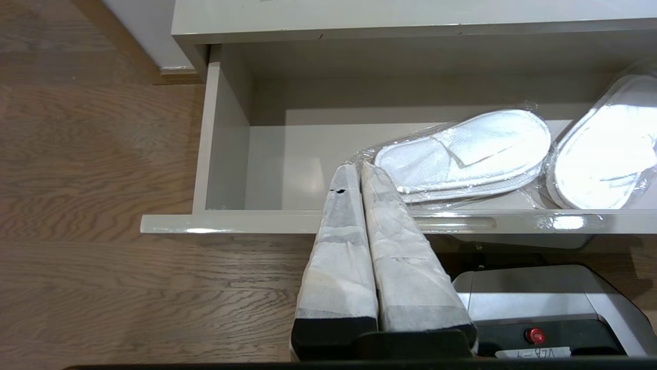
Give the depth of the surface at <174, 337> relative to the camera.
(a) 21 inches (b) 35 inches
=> (b)
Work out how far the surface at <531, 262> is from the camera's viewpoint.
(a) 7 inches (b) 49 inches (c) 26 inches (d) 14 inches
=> (c)
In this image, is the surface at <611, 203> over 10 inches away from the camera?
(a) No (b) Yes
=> (b)
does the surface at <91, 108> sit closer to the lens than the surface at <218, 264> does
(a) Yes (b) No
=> (b)
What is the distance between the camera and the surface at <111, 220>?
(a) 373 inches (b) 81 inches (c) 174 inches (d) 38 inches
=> (d)
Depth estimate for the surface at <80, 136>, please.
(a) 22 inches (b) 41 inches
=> (b)
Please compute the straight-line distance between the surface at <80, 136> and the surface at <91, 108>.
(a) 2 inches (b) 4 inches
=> (b)
